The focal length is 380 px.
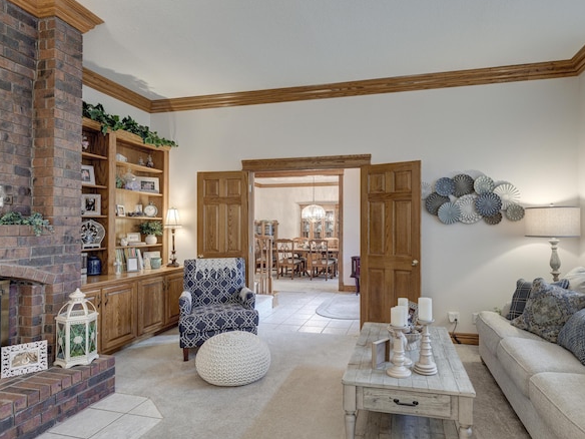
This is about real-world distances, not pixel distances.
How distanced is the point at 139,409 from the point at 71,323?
800 mm

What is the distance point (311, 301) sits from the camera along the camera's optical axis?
6726 mm

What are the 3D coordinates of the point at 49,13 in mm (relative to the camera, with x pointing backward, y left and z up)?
(-2965, 1877, 1593)

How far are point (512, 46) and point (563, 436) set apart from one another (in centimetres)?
343

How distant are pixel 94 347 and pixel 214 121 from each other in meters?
3.20

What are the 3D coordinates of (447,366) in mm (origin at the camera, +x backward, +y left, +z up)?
(-2347, -962, -911)

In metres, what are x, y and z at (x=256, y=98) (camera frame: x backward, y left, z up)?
(-4.93, 0.46, 1.57)

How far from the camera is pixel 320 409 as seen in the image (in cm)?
270

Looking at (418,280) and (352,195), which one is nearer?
(418,280)

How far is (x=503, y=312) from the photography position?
327cm

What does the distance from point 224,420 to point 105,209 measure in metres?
2.70

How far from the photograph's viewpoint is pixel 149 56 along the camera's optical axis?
3.91 m

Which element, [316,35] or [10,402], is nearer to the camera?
[10,402]

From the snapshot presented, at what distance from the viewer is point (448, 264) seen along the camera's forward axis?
4283 millimetres

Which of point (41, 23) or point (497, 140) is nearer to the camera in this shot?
point (41, 23)

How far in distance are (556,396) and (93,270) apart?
4117 mm

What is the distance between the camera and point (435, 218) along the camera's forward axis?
4318mm

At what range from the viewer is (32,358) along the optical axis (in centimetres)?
270

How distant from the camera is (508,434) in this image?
2351 mm

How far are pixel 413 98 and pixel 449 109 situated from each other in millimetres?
426

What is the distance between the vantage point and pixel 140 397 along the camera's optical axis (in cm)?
293

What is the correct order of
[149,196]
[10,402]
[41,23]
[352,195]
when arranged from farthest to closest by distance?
[352,195] > [149,196] > [41,23] > [10,402]

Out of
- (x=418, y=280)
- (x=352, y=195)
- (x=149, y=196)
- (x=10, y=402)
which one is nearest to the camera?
(x=10, y=402)
